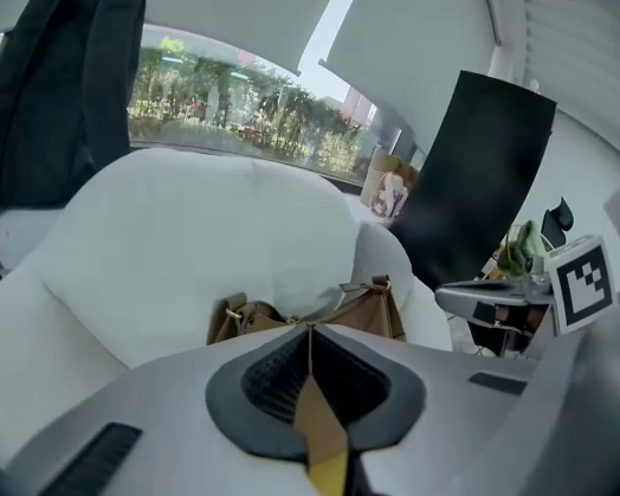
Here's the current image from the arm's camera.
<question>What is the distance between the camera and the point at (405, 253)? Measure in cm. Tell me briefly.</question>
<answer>In camera coordinates, the point at (405, 253) has a depth of 44.9 cm.</answer>
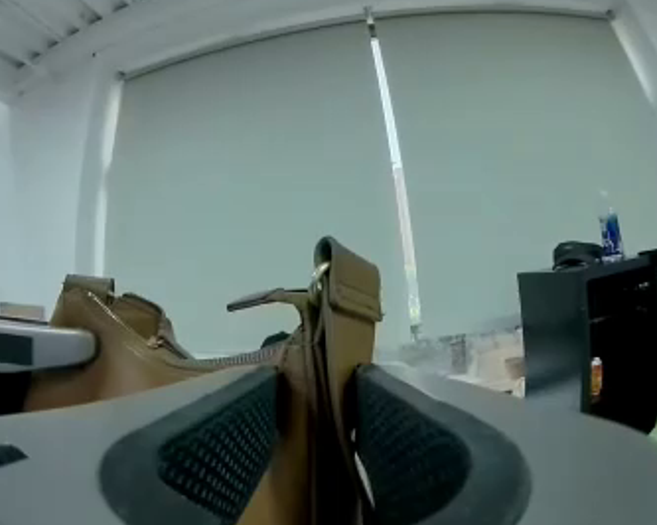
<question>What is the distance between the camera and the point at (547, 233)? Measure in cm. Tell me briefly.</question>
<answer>In camera coordinates, the point at (547, 233) has a depth of 125.2 cm.</answer>
